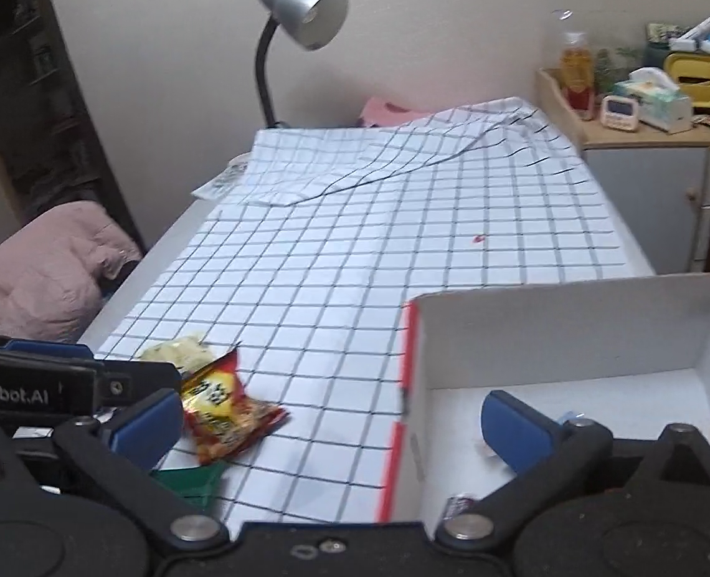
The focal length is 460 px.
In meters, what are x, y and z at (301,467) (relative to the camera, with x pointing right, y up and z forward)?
(-0.046, -0.156, 0.382)

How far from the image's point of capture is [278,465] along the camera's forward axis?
389 millimetres

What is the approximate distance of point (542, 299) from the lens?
0.348m

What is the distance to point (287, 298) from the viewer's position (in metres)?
0.595

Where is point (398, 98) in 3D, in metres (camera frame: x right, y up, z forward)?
(0.111, 0.473, 1.088)

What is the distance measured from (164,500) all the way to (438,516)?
12.09 inches

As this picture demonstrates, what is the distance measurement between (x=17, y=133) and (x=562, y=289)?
3.637 m

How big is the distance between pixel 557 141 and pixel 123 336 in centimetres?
82.2

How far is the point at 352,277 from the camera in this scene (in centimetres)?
60.2

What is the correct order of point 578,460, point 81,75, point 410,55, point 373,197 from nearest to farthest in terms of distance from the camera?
point 578,460 → point 373,197 → point 410,55 → point 81,75

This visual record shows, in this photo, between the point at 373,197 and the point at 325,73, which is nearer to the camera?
the point at 373,197

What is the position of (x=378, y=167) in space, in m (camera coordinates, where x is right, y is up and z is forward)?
(0.047, 0.233, 0.876)

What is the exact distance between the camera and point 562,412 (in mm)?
367

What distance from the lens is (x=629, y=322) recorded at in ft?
1.124

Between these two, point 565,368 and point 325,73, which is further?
point 325,73

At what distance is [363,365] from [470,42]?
2.866 feet

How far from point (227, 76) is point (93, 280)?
0.637 meters

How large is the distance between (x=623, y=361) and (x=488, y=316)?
142 millimetres

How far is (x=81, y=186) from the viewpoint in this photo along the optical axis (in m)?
2.961

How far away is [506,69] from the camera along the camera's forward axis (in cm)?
99.4

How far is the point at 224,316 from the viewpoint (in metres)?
0.589

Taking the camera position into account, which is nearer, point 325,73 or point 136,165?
point 325,73

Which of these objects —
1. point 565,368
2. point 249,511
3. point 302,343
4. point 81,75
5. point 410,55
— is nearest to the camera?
point 249,511
